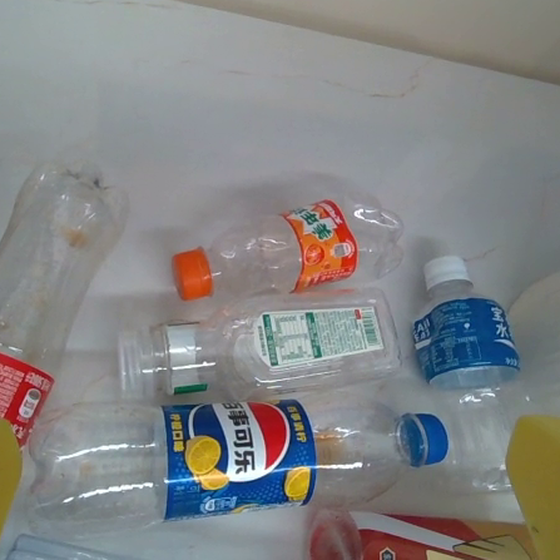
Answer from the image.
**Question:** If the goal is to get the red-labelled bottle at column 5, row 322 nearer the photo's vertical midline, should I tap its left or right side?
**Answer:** Left

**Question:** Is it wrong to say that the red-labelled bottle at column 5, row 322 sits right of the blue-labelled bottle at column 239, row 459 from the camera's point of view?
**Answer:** Yes

